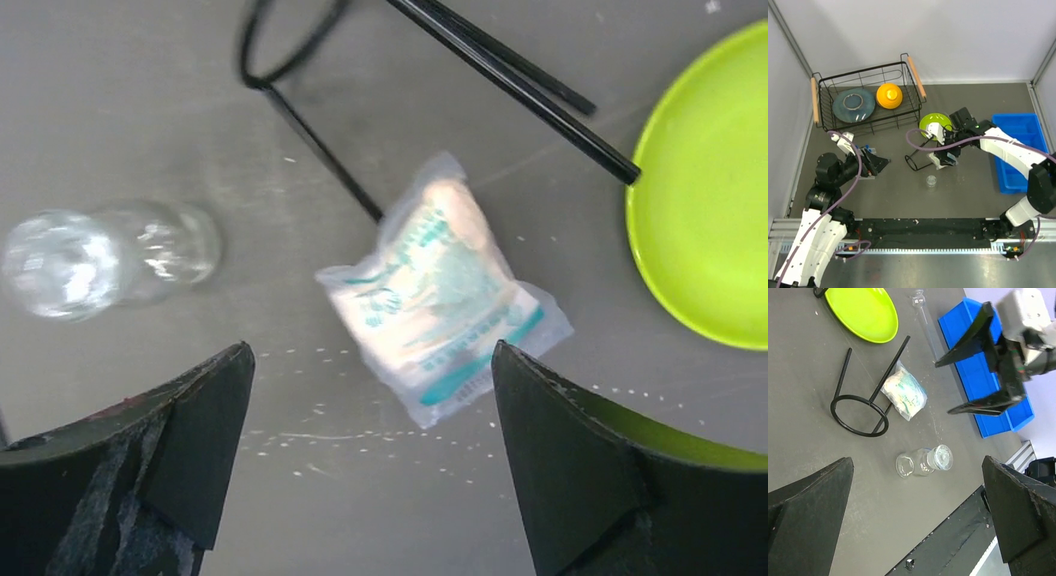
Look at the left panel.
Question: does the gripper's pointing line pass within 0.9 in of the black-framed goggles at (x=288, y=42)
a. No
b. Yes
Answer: a.

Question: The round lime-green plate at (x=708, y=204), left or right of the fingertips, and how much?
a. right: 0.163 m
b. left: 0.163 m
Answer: a.

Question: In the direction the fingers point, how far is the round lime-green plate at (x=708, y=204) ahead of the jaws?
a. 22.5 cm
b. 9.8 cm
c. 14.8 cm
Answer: b.

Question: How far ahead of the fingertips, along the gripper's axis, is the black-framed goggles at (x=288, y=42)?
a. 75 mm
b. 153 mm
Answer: b.

